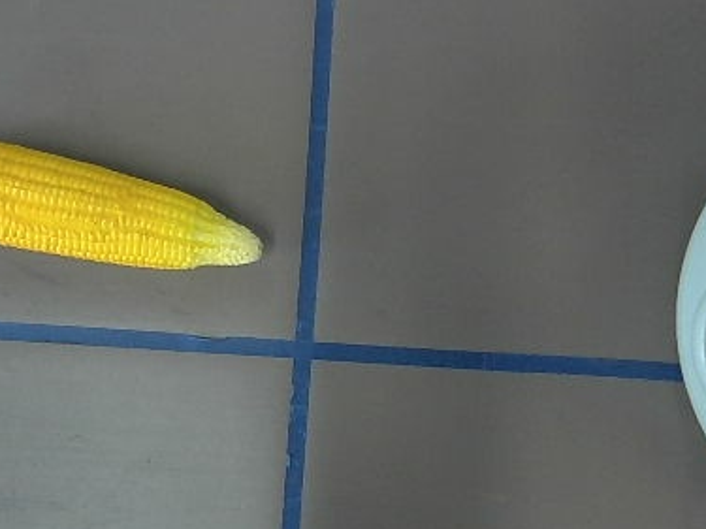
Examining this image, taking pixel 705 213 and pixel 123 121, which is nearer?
pixel 705 213

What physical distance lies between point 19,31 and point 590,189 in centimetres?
32.6

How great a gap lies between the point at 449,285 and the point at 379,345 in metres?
0.050

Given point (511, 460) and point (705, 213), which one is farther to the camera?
point (511, 460)

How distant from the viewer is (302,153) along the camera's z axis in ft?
1.566

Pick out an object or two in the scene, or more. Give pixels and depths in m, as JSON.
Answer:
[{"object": "corn", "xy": [66, 200], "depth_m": 0.426}]

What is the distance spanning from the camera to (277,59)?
47.8 centimetres

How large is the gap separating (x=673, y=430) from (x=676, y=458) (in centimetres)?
1.5

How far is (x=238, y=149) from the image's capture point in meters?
0.476

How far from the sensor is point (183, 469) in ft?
1.538

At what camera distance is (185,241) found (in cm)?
43.7

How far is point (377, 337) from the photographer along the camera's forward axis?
476 millimetres

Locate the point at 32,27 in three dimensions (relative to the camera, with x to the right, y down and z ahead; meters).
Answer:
(-0.177, -0.131, 0.471)

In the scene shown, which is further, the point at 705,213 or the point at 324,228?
the point at 324,228

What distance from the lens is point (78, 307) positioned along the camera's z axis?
18.46 inches

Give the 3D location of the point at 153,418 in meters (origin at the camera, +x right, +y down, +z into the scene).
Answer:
(-0.108, 0.084, 0.469)

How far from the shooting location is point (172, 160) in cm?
47.4

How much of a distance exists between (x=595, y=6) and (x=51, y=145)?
31.0 centimetres
